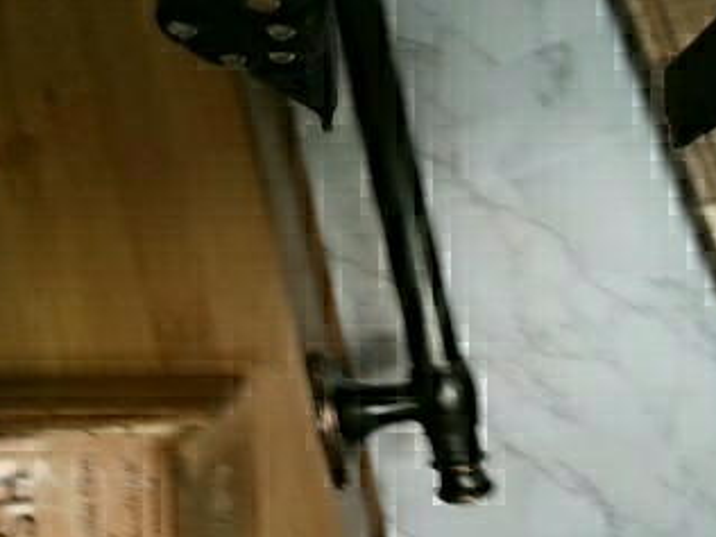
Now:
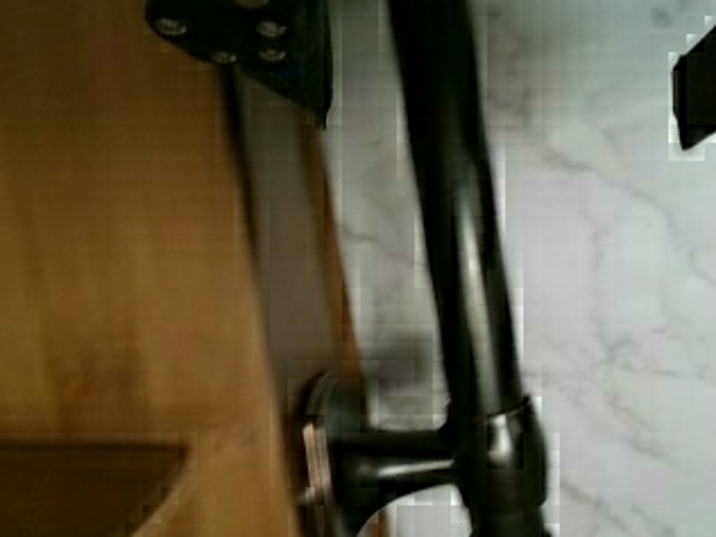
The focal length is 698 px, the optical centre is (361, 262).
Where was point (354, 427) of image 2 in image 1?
[348, 381]
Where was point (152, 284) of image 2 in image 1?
[220, 270]
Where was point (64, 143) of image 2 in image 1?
[165, 185]
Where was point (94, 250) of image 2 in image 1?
[183, 250]
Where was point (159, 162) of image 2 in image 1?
[225, 194]
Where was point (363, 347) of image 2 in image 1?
[347, 347]
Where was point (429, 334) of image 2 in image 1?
[395, 331]
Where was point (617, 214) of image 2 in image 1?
[529, 240]
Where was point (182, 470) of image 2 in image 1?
[241, 385]
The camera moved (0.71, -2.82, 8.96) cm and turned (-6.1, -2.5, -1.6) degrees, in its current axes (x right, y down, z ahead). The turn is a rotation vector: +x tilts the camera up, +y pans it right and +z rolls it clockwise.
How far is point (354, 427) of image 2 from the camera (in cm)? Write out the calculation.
In image 1: (348, 381)
Lens distortion: small
Corrected for the turn = (348, 381) rotated by (6.1, 2.5, 1.6) degrees = (376, 306)
Shift in y = 306 - 427 = -121 px
Pixels from centre = 306 - 262 = 44 px
Depth = (focal length × move down - pixels from centre × move ahead) / shift = (698 × (-2.82) - 44 × 8.96) / (-121) = (-1968.36 - 394.24) / (-121) = -2362.6 / (-121) = 19.5 cm
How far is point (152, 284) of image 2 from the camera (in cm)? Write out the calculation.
In image 1: (220, 270)
Lens distortion: small
Corrected for the turn = (220, 270) rotated by (6.1, 2.5, 1.6) degrees = (252, 192)
Shift in x = 252 - 152 = 100 px
Pixels from centre = 252 - 361 = -109 px
Depth = (focal length × move right - pixels from centre × move ahead) / shift = (698 × 0.71 - (-109) × 8.96) / 100 = (495.58 - (-976.64)) / 100 = 1472.22 / 100 = 14.7 cm
